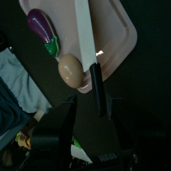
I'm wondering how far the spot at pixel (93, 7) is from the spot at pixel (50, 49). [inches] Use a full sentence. The straight-line distance between the spot at pixel (50, 49) and the spot at pixel (93, 7) is 4.2 inches.
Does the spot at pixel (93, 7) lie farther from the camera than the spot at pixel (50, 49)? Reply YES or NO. NO
